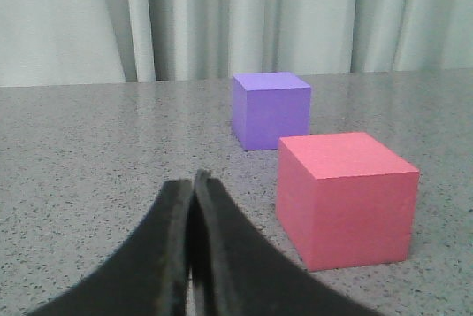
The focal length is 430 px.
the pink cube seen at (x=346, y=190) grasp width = 3.3 in
